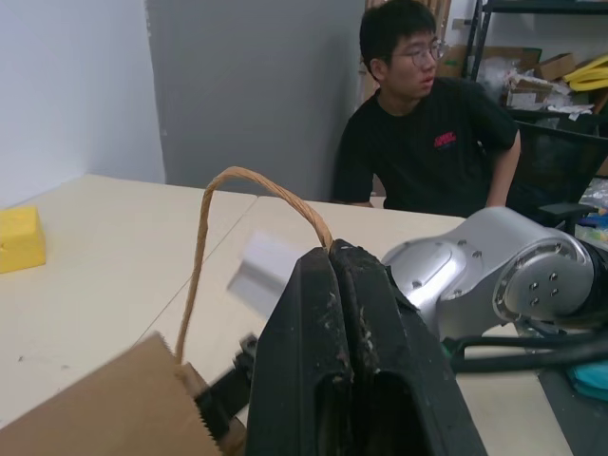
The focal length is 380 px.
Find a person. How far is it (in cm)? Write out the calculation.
Location: (427, 123)
Opposite edges: (367, 100), (513, 121)
Size in the image = √((513 - 367)² + (121 - 100)²) = 148 px
Real size ≈ 38.9 cm
Depth = focal length × real size / size in the image = 380 × 38.9 / 148 = 99.9 cm
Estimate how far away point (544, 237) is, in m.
0.19
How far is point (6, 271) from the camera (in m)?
0.47
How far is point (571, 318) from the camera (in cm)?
21.4
